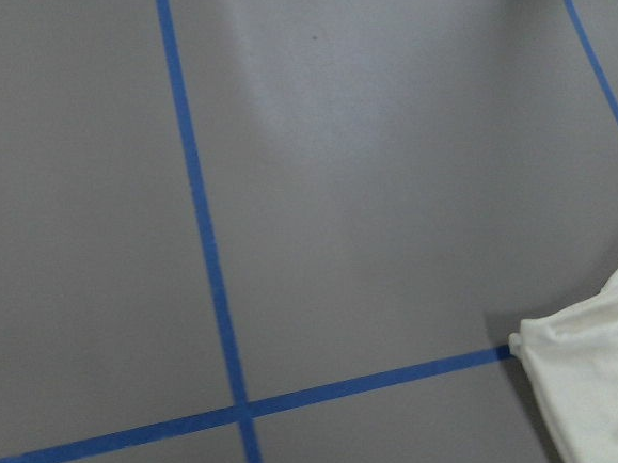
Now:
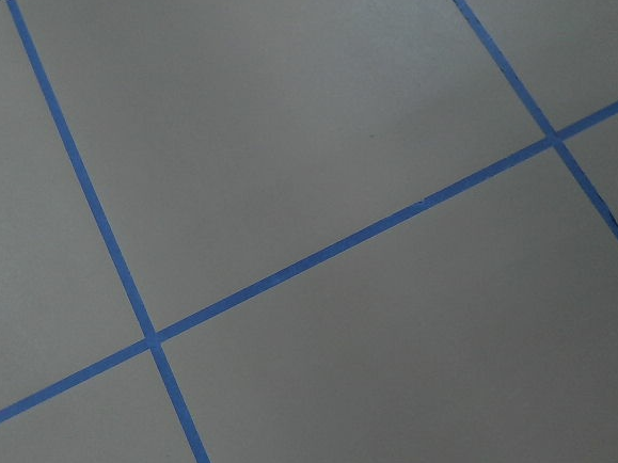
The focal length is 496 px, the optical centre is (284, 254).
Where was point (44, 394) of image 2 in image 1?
out of view
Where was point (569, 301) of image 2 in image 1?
out of view
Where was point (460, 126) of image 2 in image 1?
[121, 355]
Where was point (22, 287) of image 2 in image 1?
out of view
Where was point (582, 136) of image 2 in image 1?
[277, 420]
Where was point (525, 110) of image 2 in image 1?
[219, 359]
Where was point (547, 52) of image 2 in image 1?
[279, 286]
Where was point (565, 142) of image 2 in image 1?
[255, 420]
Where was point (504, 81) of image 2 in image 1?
[209, 308]
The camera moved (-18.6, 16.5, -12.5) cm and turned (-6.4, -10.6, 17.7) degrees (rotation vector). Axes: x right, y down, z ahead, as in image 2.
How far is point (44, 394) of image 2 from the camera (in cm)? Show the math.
In image 1: out of view, so can't triangulate
Depth ≈ 42.7 cm
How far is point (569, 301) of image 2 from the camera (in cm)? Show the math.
In image 1: out of view, so can't triangulate
Depth ≈ 41.3 cm
